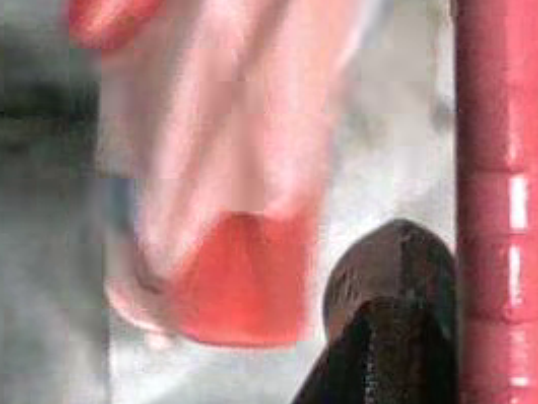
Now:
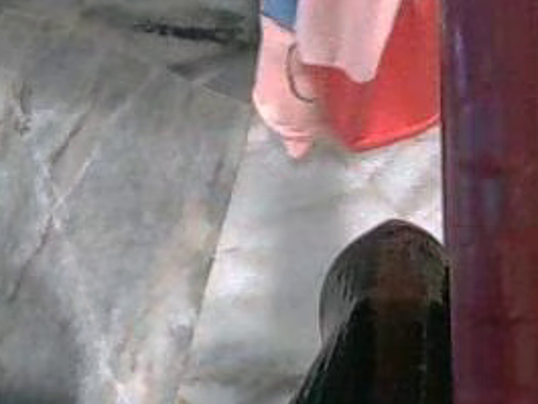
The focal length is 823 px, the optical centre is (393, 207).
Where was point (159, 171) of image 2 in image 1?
[18, 257]
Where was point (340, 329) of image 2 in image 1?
on the gripper
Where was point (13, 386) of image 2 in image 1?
out of view
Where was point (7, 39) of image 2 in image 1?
out of view
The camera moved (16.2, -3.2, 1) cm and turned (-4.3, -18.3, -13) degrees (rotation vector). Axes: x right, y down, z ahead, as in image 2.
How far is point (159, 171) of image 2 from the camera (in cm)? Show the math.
Match in image 1: (18, 257)
Lens distortion: small
Without the rotation = (18, 257) rotated by (4.3, 18.3, 13) degrees = (307, 143)
Parallax in x = 307 − 159 = 148 px
Pixels from centre = 307 − 393 = -86 px
Depth = (focal length × move right − pixels from centre × move ahead) ÷ parallax = (823 × 16.2 − (-86) × 1) ÷ 148 = (13332.6 − (-86)) ÷ 148 = 13418.6 ÷ 148 = 90.7 cm
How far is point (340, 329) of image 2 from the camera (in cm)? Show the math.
Match in image 1: it moves with the camera, so can't triangulate
Estimated depth ≈ 7.4 cm
